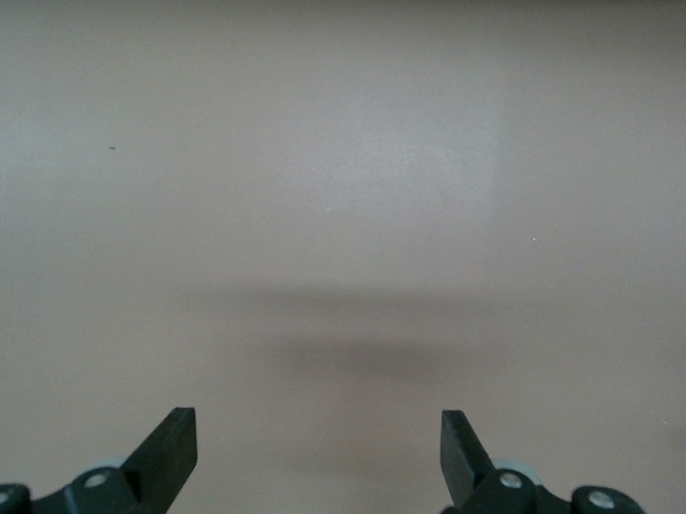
- the spot at (585,273) depth from viewpoint: 21.5 inches.
- farther one between the spot at (409,65) and the spot at (237,434): The spot at (237,434).
- distance from camera to the spot at (193,339): 23.5 inches.
- true distance the spot at (26,361) to the spot at (237,434): 13.4 inches.
- depth of the spot at (396,339): 22.6 inches.
- camera-to-spot at (366,135) distance: 21.4 inches.
- the spot at (26,361) distance from lens: 24.5 inches.
